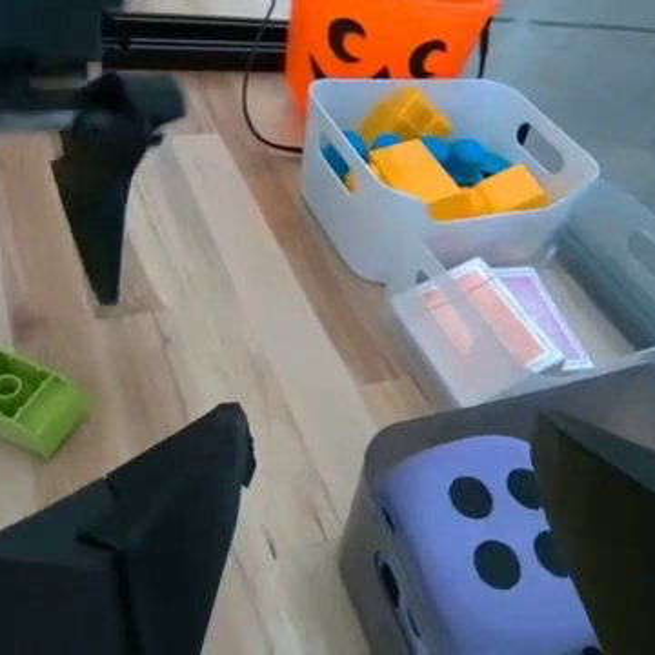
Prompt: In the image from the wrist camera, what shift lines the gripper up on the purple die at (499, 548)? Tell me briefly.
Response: I'd say 4.8 cm to the right and 9.1 cm down.

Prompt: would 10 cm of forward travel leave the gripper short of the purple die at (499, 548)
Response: No.

